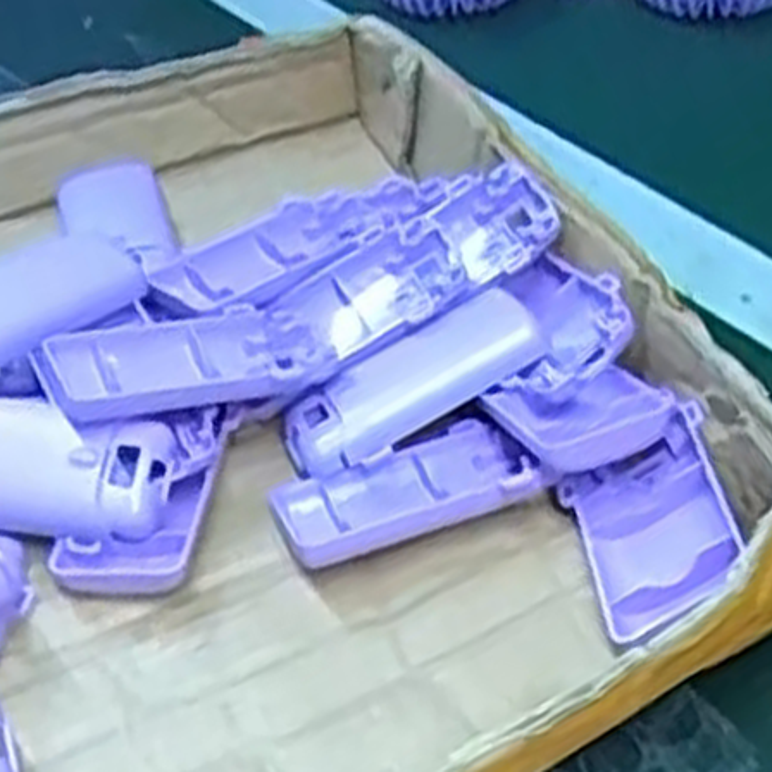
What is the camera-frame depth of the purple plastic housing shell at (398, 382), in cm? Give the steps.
Edges: (292, 460), (531, 312)
True size parallel to the image plane ~ 9.7 cm
Size in the image = sqrt((531 - 292)**2 + (460 - 312)**2) = 281 px
Focal length ~ 1390 px
Depth = focal length * true size / size in the image = 1390 * 9.7 / 281 = 48.0 cm
